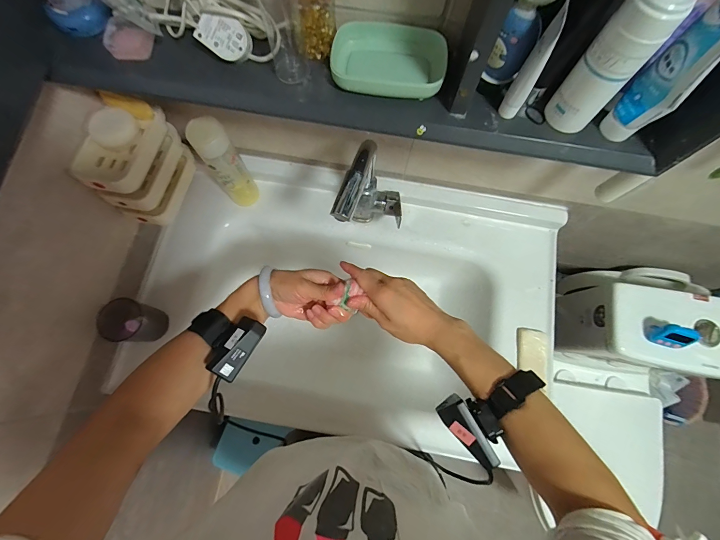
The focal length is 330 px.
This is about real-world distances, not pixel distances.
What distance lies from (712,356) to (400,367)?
24.97 inches

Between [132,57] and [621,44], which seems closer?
[621,44]

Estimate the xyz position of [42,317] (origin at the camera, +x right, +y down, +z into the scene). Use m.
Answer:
(-0.441, 0.066, 0.454)

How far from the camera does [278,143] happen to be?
649mm

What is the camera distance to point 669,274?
80.1 centimetres

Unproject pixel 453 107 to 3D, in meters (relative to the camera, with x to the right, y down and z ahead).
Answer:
(0.101, -0.175, 0.353)

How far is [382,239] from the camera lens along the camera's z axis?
696 millimetres

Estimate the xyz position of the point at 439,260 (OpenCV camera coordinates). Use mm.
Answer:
(169, -21, 699)

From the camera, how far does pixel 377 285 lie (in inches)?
15.69

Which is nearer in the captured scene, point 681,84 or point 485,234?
point 681,84

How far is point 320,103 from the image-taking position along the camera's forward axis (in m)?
0.38

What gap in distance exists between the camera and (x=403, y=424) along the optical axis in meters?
0.60

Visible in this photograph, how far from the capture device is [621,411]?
0.94 m

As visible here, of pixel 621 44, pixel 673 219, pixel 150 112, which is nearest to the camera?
pixel 621 44

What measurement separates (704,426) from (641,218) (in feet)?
3.98

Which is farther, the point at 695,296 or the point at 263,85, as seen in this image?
the point at 695,296

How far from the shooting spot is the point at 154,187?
0.52m

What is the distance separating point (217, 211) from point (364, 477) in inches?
22.51

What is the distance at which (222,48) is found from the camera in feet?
1.20

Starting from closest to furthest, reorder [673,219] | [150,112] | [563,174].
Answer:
[150,112], [563,174], [673,219]

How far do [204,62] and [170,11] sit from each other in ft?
0.30

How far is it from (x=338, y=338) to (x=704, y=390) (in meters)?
1.28

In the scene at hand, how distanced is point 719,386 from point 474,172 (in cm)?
135.6
